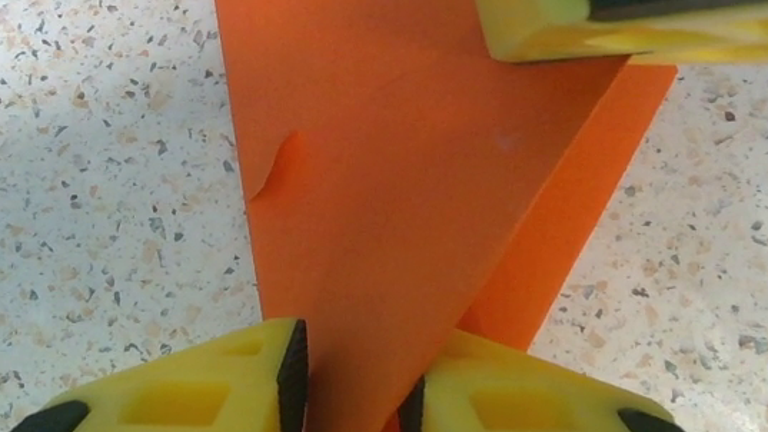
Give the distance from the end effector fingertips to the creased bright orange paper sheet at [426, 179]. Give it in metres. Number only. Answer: 0.035
